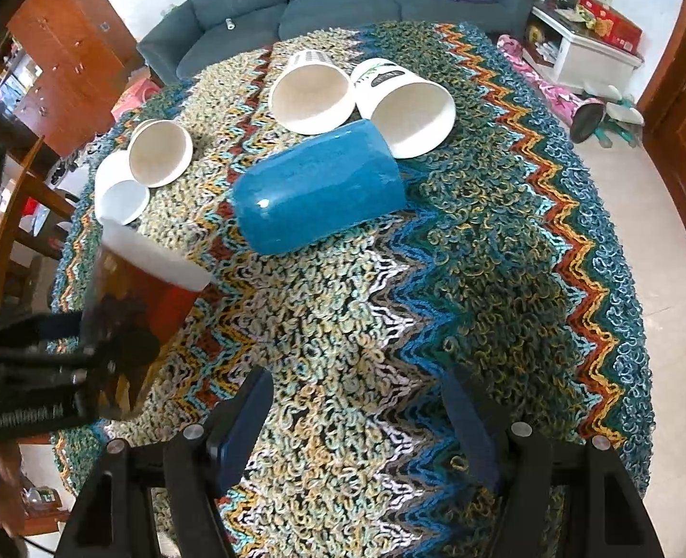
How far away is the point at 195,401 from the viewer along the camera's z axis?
0.185 m

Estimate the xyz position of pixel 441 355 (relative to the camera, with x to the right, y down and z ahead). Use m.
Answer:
(0.059, 0.046, 0.167)

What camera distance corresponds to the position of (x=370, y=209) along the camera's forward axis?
169 mm

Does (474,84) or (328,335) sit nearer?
(328,335)

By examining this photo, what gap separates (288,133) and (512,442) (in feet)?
0.922

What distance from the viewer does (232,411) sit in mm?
83

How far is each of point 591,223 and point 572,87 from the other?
1.494 metres

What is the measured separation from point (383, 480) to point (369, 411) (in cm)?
4.6

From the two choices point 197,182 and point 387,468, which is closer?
point 387,468

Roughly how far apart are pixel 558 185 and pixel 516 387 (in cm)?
16.9

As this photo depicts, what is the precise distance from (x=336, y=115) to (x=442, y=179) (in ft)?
0.357

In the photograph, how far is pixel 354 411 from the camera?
165 mm

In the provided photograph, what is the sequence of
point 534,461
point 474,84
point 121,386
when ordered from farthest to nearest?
1. point 474,84
2. point 121,386
3. point 534,461

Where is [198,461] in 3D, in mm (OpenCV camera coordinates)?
(-41, 49, 63)

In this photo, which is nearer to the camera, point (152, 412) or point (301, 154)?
point (301, 154)

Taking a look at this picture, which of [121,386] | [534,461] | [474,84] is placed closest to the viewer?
[534,461]

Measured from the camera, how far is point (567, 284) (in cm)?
16.5

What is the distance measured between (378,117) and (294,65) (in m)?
0.088

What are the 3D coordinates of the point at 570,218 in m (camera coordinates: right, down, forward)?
(0.179, -0.051, 0.181)

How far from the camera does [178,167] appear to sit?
26.1cm

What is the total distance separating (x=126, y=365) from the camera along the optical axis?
125 mm

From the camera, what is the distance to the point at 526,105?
225mm

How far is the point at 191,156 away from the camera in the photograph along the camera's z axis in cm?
26.0
